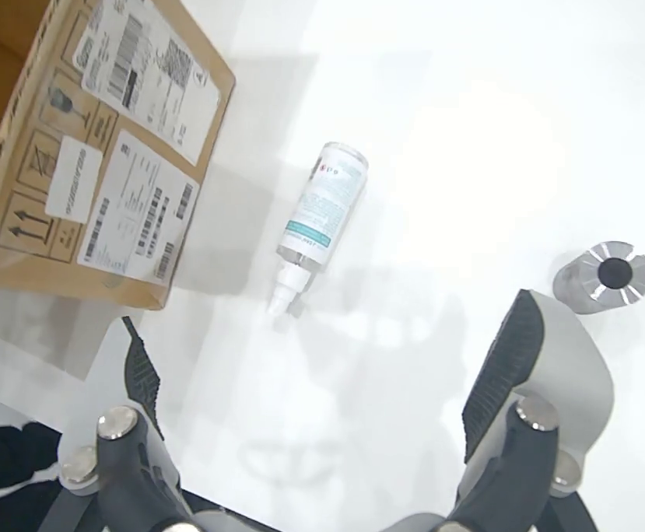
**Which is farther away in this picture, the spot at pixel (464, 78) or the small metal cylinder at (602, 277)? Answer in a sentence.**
Of the spot at pixel (464, 78) and the small metal cylinder at (602, 277), the camera is farther from the spot at pixel (464, 78).

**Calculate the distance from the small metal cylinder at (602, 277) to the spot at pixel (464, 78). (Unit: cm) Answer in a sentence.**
A straight line from the small metal cylinder at (602, 277) to the spot at pixel (464, 78) would be 19.1cm long.

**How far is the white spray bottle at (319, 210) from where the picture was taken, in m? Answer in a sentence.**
In camera coordinates, the white spray bottle at (319, 210) has a depth of 0.280m.

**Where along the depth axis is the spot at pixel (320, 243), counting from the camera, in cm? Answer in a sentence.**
The spot at pixel (320, 243) lies at roughly 28.3cm from the camera.

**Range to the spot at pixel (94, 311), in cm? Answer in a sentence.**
Measured from the camera, the spot at pixel (94, 311) is 37.3cm away.

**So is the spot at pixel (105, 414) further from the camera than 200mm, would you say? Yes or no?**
No.

